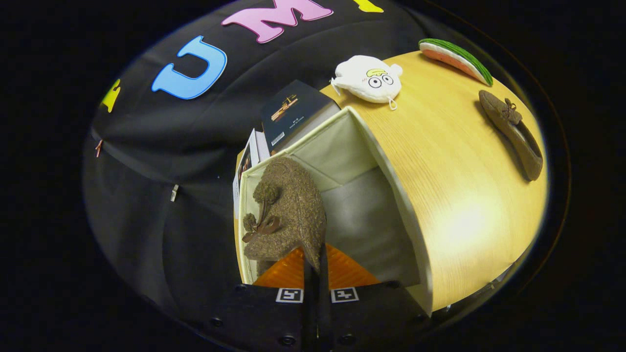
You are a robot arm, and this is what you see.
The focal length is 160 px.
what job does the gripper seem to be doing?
It seems to be moving a brown shoe into or out of the fabric bin.
From the camera's viewpoint, is the spot at (418, 89) closer in than the tabletop near (455, 195)? (yes/no)
no
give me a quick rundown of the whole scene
A fisheye wrist view shows a gripper with orange fingertips at a pale fabric bin, with a brown fuzzy shoe at the jaws. A matching shoe, a white plush pouch with a cartoon face and a watermelon-slice-like item sit on a light wood table. Dark boxes stand beside the bin, and black cloth with big colorful letters is behind.
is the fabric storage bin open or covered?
It's open at the top, with no lid on it.
What's the extra depth of the spot at (432, 184) beyond the brown fuzzy shoe near (285, 209)? Tell me briefly.
Around 0.084 metres, I think.
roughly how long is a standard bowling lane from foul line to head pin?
About 18.3 m (60 ft)
